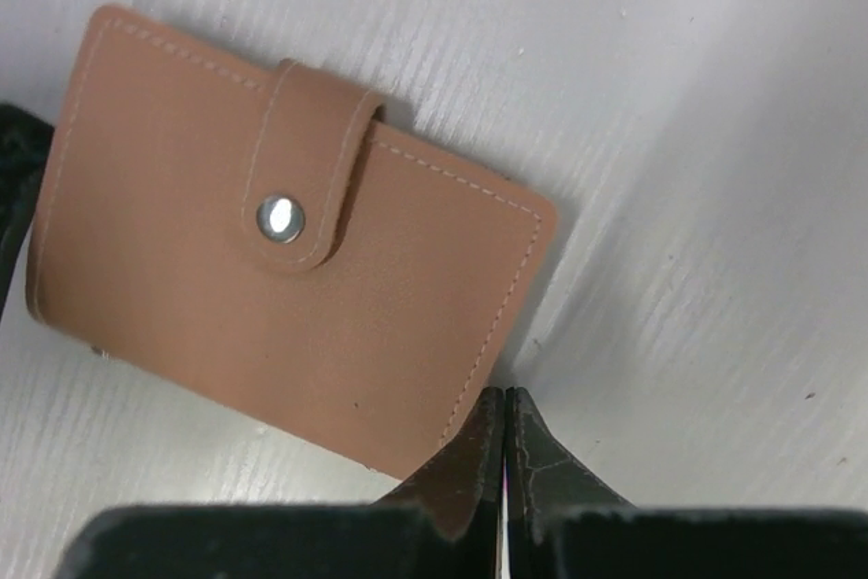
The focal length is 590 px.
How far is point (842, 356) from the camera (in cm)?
14.2
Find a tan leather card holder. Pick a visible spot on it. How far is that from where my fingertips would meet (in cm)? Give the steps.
Where the fingertips would meet: at (503, 398), depth: about 15.0 cm
Tan leather card holder: at (332, 328), depth: about 13.3 cm
Forward = object depth - fingertip depth = 13.3 - 15.0 = -1.7 cm
Right of the fingertips: about -3.8 cm
Down from the fingertips: about -1.7 cm
Straight-line distance = sqrt(forward^2 + right^2 + down^2) = sqrt((-1.7)^2 + (-3.8)^2 + (-1.7)^2) = 4.5 cm
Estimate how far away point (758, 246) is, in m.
0.137
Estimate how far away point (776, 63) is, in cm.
12.5
